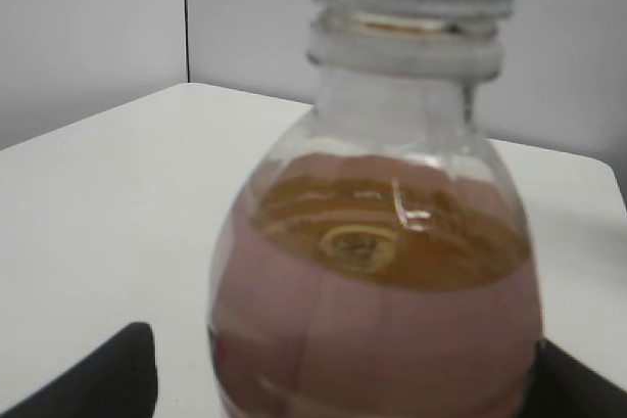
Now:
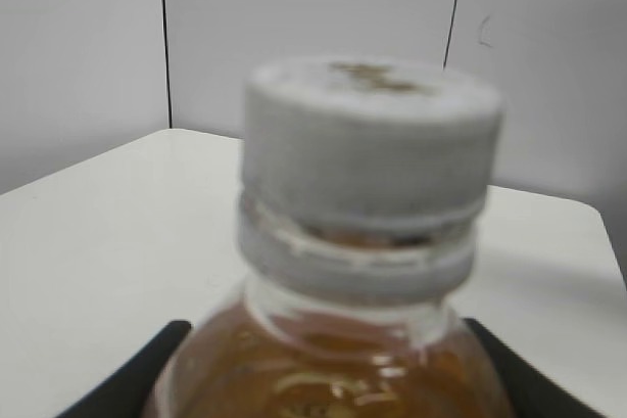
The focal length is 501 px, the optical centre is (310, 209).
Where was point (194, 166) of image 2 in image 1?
[215, 117]
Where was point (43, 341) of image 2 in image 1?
[88, 262]
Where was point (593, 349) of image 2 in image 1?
[597, 281]
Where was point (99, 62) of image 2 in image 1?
[122, 14]
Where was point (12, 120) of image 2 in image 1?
[41, 68]
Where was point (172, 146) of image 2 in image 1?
[192, 99]
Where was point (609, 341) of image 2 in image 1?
[612, 276]
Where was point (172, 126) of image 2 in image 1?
[190, 80]
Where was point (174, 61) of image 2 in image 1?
[193, 16]
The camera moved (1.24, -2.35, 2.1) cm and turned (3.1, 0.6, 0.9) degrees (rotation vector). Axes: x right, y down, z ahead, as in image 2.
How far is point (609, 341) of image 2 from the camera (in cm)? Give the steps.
Same point in image 1: (612, 276)
Lens distortion: small
With the camera's turn undone = (612, 276) rotated by (-3.1, -0.6, -0.9) degrees = (609, 299)
Shift in y = 299 - 341 = -42 px
Pixels from centre = 299 - 209 = 90 px
Depth = (focal length * move down - pixels from centre * move ahead) / shift = (501 * (-2.35) - 90 * 2.1) / (-42) = (-1177.35 - 189) / (-42) = -1366.35 / (-42) = 32.5 cm
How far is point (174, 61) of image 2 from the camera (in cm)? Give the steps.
Same point in image 1: (193, 16)
Lens distortion: small
With the camera's turn undone = (193, 16) rotated by (-3.1, -0.6, -0.9) degrees = (187, 48)
Shift in x = 187 - 174 = 13 px
Pixels from centre = 187 - 310 = -123 px
Depth = (focal length * move right - pixels from centre * move ahead) / shift = (501 * 1.24 - (-123) * 2.1) / 13 = (621.24 - (-258.3)) / 13 = 879.54 / 13 = 67.7 cm
